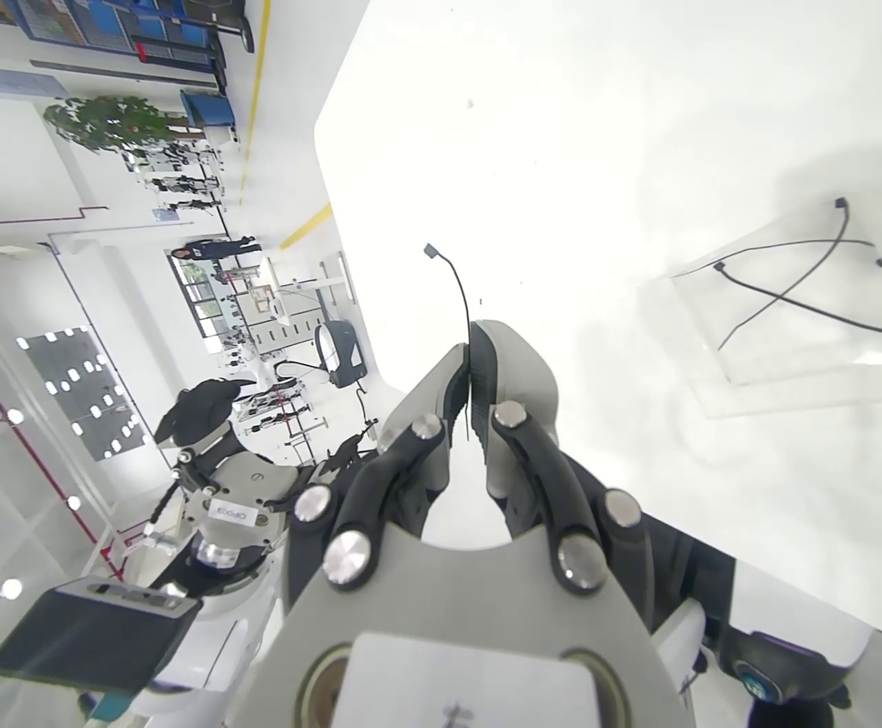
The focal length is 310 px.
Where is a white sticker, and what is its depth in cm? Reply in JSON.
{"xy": [228, 511], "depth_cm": 24.2}
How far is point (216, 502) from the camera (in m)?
0.240
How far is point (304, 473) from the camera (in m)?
0.274
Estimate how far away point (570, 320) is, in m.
0.293
